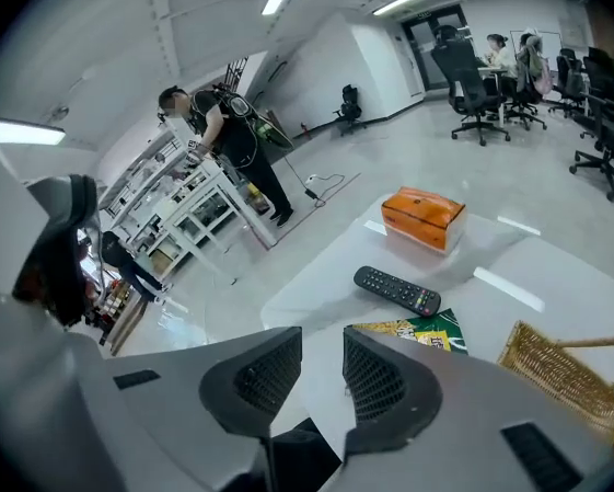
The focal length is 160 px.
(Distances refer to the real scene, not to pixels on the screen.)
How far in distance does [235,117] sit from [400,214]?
1.424 m

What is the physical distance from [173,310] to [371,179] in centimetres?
268.1

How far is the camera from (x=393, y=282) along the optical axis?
0.257m

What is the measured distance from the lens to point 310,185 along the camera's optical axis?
2.054 meters

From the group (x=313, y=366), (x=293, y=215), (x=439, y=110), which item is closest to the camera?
(x=313, y=366)

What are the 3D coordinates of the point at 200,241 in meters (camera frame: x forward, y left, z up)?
(2.953, 2.061, 0.085)

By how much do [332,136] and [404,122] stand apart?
1759 millimetres

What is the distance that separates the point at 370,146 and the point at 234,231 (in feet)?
7.706

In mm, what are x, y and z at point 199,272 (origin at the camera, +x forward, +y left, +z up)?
(1973, 1405, -339)

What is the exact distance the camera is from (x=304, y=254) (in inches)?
46.19

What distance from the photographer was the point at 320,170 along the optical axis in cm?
231.0

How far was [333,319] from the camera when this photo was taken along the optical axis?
0.288 metres

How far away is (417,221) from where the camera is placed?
0.260 meters

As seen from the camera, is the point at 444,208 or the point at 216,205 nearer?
the point at 444,208

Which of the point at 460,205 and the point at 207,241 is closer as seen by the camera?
the point at 460,205

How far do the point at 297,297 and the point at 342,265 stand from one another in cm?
12.4

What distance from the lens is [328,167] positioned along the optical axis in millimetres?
2241

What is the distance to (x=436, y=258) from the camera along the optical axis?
25.9cm

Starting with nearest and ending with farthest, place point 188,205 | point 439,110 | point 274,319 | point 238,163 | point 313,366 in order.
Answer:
point 313,366
point 274,319
point 188,205
point 238,163
point 439,110

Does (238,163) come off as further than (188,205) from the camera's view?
Yes

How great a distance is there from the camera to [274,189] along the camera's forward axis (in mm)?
1535

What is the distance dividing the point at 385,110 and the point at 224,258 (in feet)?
14.098

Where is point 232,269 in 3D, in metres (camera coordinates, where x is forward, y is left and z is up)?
(1.561, 0.733, -0.224)
